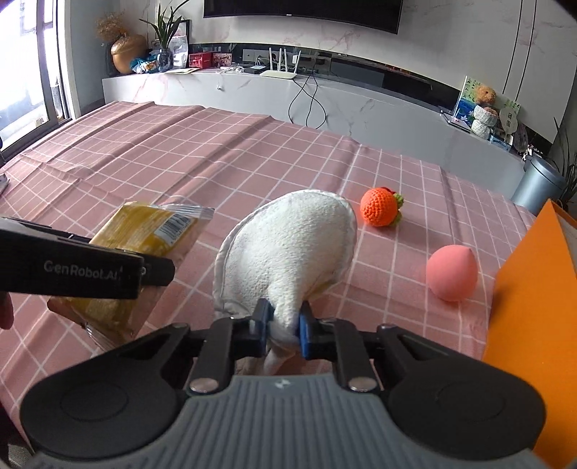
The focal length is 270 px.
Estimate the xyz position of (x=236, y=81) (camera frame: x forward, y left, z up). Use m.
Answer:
(1.351, 0.282, 0.945)

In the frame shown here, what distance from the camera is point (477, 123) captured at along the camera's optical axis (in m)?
1.063

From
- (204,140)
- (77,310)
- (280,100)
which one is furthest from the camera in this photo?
(280,100)

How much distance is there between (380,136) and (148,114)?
1.138 m

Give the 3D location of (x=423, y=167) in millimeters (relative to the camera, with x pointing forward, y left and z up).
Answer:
(409, -237, 132)

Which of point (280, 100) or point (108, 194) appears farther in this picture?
point (280, 100)

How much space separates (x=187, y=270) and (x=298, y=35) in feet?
5.383

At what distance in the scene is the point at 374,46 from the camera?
44.99 inches

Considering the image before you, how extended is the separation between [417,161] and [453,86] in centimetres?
121.1

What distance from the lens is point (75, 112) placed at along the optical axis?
5.538 ft

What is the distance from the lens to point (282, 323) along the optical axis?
11.4 centimetres

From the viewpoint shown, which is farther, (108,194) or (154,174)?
(154,174)

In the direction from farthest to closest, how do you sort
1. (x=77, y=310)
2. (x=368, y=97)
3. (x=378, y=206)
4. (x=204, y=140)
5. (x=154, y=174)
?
(x=368, y=97)
(x=204, y=140)
(x=154, y=174)
(x=378, y=206)
(x=77, y=310)

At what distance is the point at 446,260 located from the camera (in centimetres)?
20.4

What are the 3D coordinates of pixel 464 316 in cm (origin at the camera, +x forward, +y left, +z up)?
(20.6, -16.8, -6.7)

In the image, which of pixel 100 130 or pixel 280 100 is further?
pixel 280 100

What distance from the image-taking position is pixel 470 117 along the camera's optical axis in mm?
1124

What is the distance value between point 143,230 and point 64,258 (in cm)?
8.6

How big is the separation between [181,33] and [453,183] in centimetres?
205.1

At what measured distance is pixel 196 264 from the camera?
0.228 m

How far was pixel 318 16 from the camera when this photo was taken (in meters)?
1.055

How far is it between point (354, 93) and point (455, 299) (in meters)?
1.274

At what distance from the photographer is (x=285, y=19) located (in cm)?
120.4
